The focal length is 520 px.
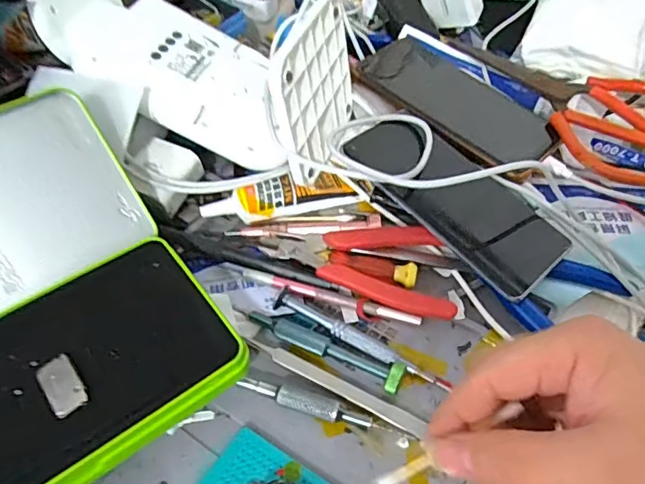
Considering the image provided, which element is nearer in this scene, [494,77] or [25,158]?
[25,158]

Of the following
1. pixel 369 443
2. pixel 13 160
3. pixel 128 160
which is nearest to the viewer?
pixel 369 443

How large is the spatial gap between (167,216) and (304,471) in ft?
0.63

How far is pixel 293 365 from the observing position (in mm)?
301

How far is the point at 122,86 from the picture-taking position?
1.141 ft

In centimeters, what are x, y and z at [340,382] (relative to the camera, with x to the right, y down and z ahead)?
(1.1, 8.1, 29.7)

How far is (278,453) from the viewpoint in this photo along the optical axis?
0.894ft

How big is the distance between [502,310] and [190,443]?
0.20 metres

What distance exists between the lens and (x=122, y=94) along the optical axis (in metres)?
0.35

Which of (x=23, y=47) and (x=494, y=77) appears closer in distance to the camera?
(x=23, y=47)

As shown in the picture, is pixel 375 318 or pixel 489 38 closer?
pixel 375 318

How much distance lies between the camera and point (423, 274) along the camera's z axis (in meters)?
0.35

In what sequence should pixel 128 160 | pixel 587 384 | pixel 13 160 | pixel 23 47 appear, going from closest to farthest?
pixel 587 384 < pixel 13 160 < pixel 128 160 < pixel 23 47

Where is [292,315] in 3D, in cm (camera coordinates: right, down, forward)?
(-1.9, 4.6, 32.5)

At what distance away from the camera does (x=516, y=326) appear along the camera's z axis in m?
0.32

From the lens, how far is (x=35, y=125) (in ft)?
1.03

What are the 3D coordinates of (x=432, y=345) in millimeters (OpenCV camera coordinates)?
(68, 64, 316)

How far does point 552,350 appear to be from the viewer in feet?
0.66

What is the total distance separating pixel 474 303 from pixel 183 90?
239 mm

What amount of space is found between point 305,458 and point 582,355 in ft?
0.50

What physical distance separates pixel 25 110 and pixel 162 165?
3.25 inches

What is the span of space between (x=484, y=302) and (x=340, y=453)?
13.3 centimetres

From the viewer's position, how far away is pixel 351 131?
40.4cm
